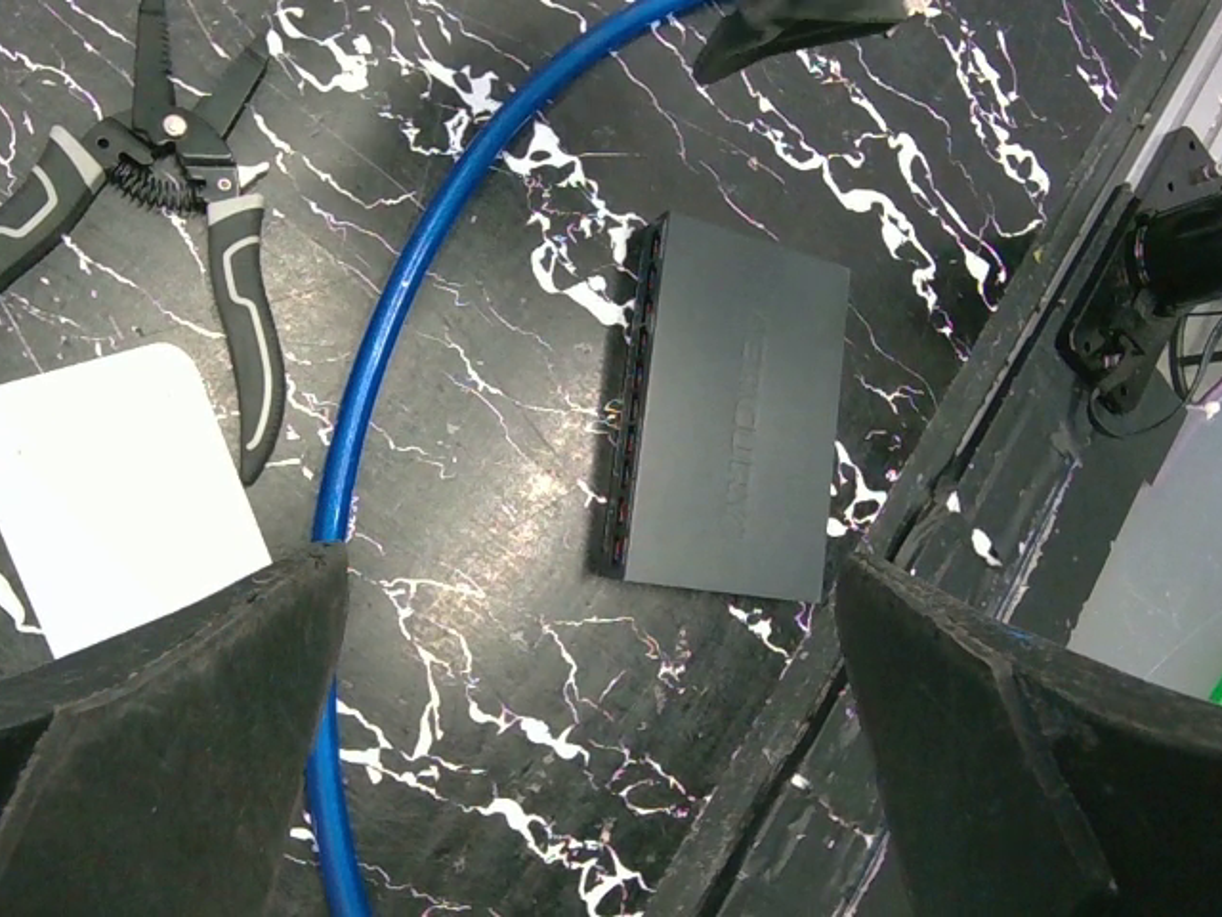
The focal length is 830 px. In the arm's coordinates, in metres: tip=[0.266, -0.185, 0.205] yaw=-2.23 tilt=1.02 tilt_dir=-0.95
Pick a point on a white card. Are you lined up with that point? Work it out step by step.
White card: pixel (96, 447)
Going straight down, the gripper lands at: (389, 548)
Gap right in the picture ≈ -0.098 m
Gap up in the picture ≈ 0.033 m
Picture right, in the arm's axes = (cos(yaw), sin(yaw)) = (cos(-2.23), sin(-2.23)) = (-0.612, -0.790)
Picture up, in the arm's axes = (-sin(yaw), cos(yaw)) = (0.790, -0.612)
Move = gap right × picture right + gap up × picture up = -0.098 × (-0.612, -0.790) + 0.033 × (0.790, -0.612) = (0.086, 0.057) m
New position = tip + move = (0.266, -0.185) + (0.086, 0.057) = (0.352, -0.128) m
Distance to move = √(0.086² + 0.057²) = 0.103 m
Lined up (within 0.02 m)? 0.103 ≥ 0.02, so no
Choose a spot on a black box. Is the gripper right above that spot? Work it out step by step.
Black box: pixel (726, 440)
Going straight down, the gripper lands at: (389, 548)
Gap right in the picture ≈ 0.138 m
Gap up in the picture ≈ 0.045 m
Picture right, in the arm's axes = (cos(yaw), sin(yaw)) = (cos(-2.23), sin(-2.23)) = (-0.612, -0.790)
Picture up, in the arm's axes = (-sin(yaw), cos(yaw)) = (0.790, -0.612)
Move = gap right × picture right + gap up × picture up = 0.138 × (-0.612, -0.790) + 0.045 × (0.790, -0.612) = (-0.049, -0.137) m
New position = tip + move = (0.266, -0.185) + (-0.049, -0.137) = (0.217, -0.322) m
Distance to move = √((-0.049)² + (-0.137)²) = 0.145 m
Lined up (within 0.02 m)? 0.145 ≥ 0.02, so no
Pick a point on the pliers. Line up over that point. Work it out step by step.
Pliers: pixel (159, 132)
Going straight down, the gripper lands at: (389, 548)
Gap right in the picture ≈ -0.085 m
Gap up in the picture ≈ 0.145 m
Picture right, in the arm's axes = (cos(yaw), sin(yaw)) = (cos(-2.23), sin(-2.23)) = (-0.612, -0.790)
Picture up, in the arm's axes = (-sin(yaw), cos(yaw)) = (0.790, -0.612)
Move = gap right × picture right + gap up × picture up = -0.085 × (-0.612, -0.790) + 0.145 × (0.790, -0.612) = (0.167, -0.022) m
New position = tip + move = (0.266, -0.185) + (0.167, -0.022) = (0.433, -0.207) m
Distance to move = √(0.167² + (-0.022)²) = 0.168 m
Already lined up (within 0.02 m)? 0.168 ≥ 0.02, so no
